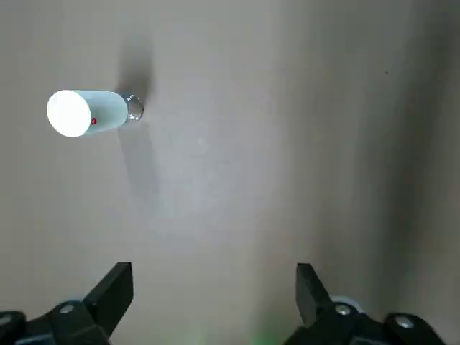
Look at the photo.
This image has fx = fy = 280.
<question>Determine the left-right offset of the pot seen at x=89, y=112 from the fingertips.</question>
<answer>left by 174 millimetres</answer>
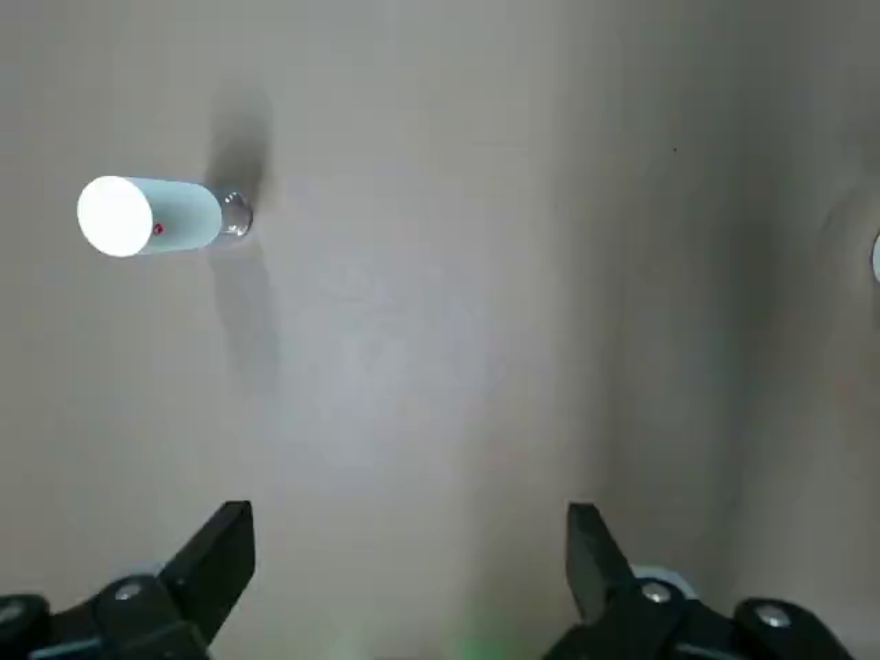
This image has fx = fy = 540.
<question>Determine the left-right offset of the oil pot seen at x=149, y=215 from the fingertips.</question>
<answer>left by 214 millimetres</answer>
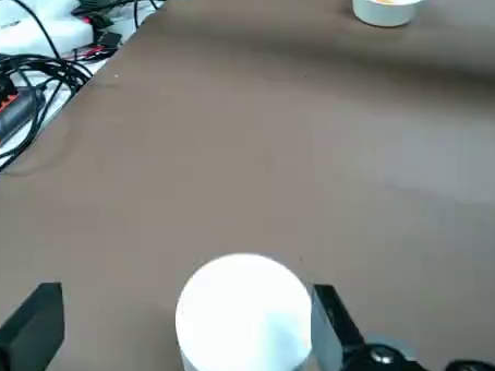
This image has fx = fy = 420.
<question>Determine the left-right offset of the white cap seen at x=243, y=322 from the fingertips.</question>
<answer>right by 21 millimetres</answer>
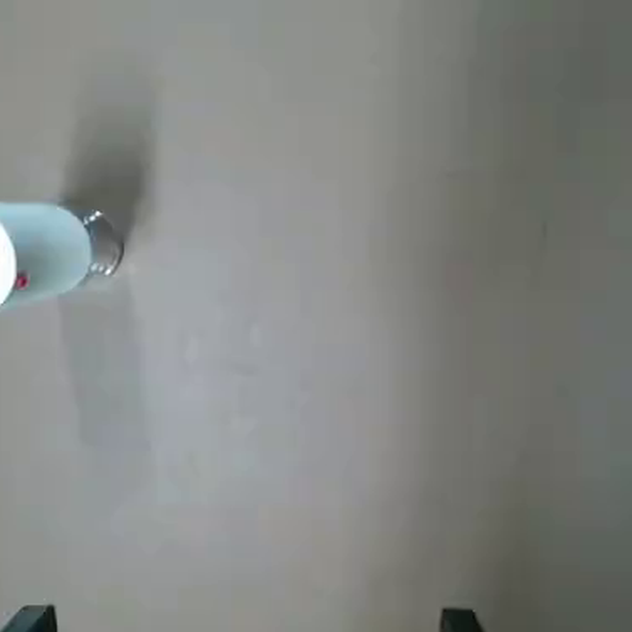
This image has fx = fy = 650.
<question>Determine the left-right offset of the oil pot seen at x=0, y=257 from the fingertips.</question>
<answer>left by 143 millimetres</answer>
